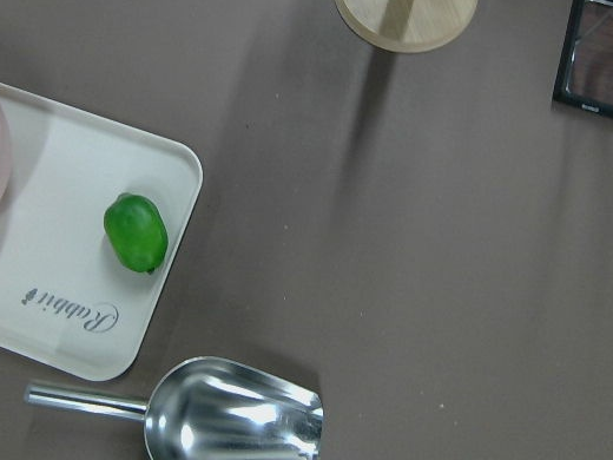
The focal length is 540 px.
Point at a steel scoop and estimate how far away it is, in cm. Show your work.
Location: (215, 407)
Opposite edges: (66, 408), (322, 408)
Span in the image = 322 - 66 = 256 px
True span ≈ 20.6 cm
Distance from the camera = focal length × true span / span in the image = 540 × 20.6 / 256 = 43.5 cm
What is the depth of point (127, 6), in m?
0.566
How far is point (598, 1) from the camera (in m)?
0.565
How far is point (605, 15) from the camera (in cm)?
56.0
